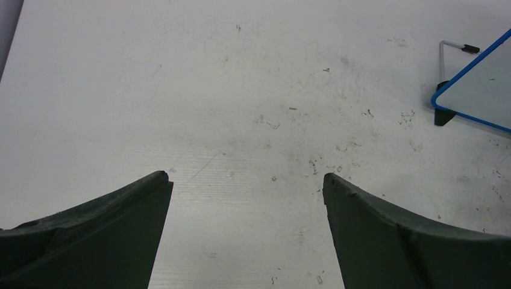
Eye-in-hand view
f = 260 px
What's the range from the camera to the whiteboard at column 474, row 94 in inches? Round it.
I'd estimate 15 inches.
left/right distance from the fingertips to the whiteboard at column 474, row 94
Measure in inches. Round it.
Probably 13 inches to the right.
